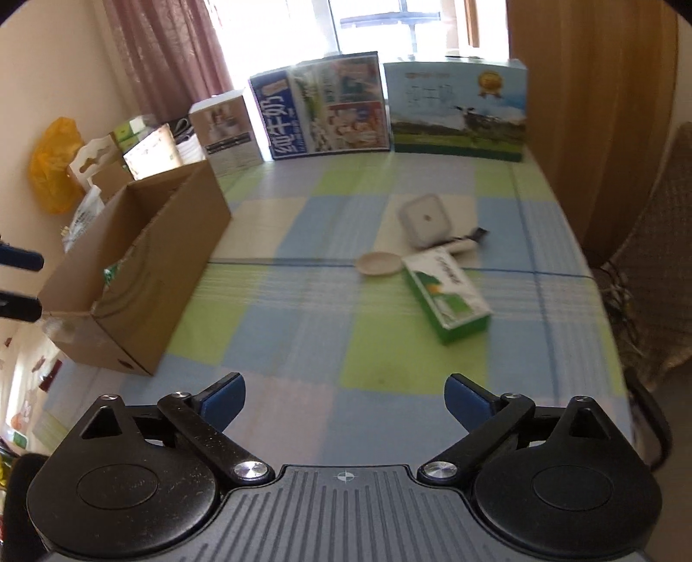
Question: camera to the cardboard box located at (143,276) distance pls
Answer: 341 mm, roughly.

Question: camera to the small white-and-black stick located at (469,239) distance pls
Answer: 403 mm, roughly.

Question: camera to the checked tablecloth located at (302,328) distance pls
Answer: 373 mm, roughly.

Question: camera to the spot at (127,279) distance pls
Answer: 313 mm, roughly.

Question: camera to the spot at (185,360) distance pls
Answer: 367 mm, roughly.

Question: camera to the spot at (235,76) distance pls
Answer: 1328 mm, roughly.

